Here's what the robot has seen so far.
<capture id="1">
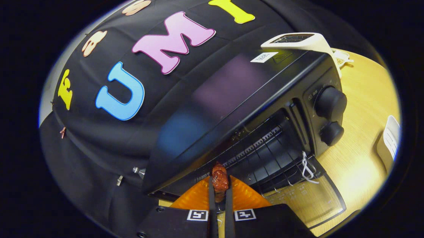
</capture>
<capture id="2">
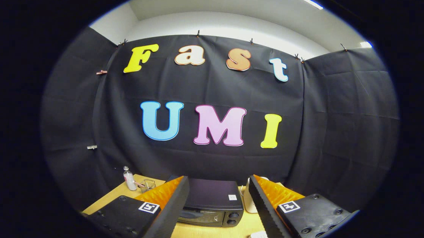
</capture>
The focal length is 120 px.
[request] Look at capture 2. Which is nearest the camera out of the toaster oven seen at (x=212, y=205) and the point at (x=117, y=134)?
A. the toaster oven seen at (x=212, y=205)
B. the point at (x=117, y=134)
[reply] A. the toaster oven seen at (x=212, y=205)
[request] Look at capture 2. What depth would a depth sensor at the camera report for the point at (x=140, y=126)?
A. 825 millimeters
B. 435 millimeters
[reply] A. 825 millimeters
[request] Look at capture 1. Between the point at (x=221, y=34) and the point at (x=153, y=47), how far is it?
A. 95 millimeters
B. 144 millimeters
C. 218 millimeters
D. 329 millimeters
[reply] D. 329 millimeters
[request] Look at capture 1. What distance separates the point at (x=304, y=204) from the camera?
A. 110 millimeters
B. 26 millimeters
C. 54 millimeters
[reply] A. 110 millimeters
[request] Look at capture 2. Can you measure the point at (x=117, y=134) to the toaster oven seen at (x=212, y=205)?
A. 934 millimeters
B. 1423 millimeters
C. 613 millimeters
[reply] A. 934 millimeters
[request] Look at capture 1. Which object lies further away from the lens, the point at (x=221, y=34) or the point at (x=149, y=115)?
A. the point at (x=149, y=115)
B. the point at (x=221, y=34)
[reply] A. the point at (x=149, y=115)
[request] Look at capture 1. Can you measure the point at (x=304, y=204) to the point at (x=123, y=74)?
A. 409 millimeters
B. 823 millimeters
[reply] B. 823 millimeters
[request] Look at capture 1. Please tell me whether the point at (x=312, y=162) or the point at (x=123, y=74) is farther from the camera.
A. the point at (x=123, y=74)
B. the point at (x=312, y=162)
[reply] A. the point at (x=123, y=74)
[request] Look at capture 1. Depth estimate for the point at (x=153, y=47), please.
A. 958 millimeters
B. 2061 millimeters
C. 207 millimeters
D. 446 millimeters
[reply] D. 446 millimeters
